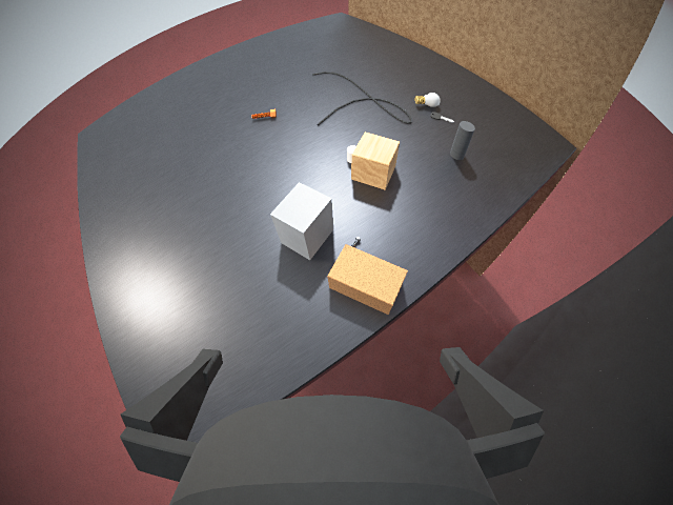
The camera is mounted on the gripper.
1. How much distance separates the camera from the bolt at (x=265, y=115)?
53.8 centimeters
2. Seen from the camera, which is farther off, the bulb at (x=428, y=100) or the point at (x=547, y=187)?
the point at (x=547, y=187)
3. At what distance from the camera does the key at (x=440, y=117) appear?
53.2 centimeters
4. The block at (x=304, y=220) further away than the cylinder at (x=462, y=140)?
no
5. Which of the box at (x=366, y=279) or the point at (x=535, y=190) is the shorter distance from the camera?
the box at (x=366, y=279)
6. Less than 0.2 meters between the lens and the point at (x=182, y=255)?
no
